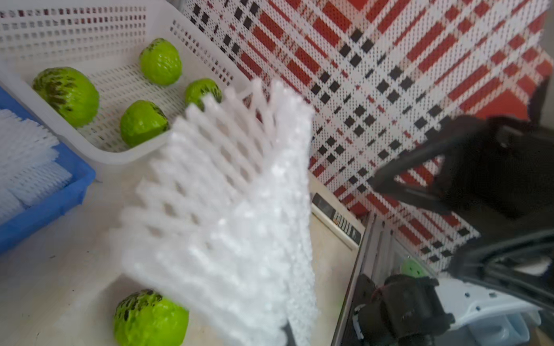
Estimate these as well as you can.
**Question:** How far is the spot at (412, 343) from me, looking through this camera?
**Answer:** ~37.3 centimeters.

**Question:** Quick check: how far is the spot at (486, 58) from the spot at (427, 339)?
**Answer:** ~45.9 centimeters.

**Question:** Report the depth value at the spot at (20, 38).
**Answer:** ~35.2 centimeters.

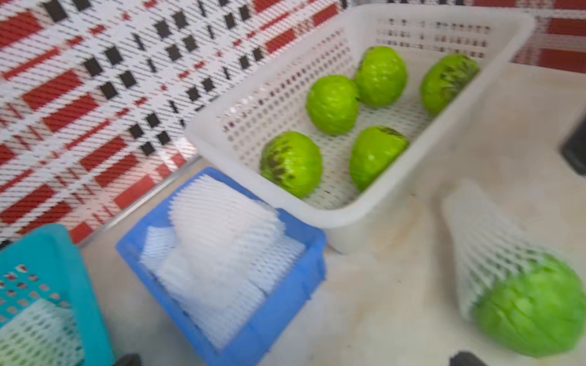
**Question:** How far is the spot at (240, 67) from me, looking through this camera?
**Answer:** ~57.9 centimeters.

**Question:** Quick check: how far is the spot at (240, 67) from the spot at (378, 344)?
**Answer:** ~48.5 centimeters.

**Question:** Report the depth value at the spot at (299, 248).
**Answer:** ~29.7 centimeters.

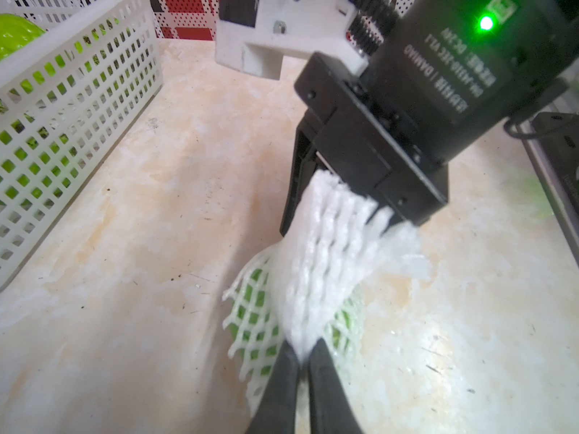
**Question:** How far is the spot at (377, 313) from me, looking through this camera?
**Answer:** ~16.1 centimeters.

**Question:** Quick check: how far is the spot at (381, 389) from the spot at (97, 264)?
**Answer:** ~21.6 centimeters.

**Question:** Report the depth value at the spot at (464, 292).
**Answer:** ~16.3 centimeters.

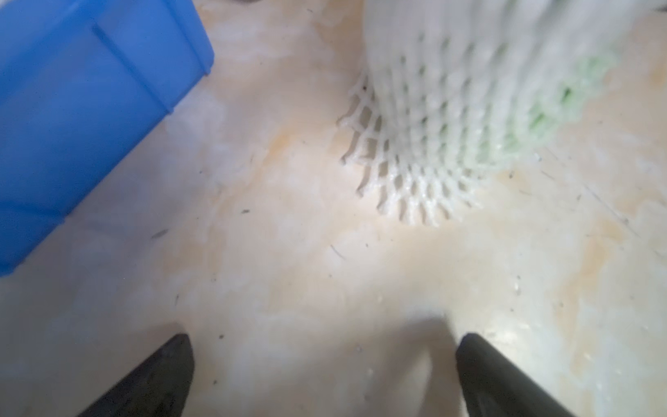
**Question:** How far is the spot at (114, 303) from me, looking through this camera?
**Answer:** ~10.0 centimeters.

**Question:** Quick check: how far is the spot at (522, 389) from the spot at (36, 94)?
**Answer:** ~14.4 centimeters.

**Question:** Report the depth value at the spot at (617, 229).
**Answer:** ~11.5 centimeters.

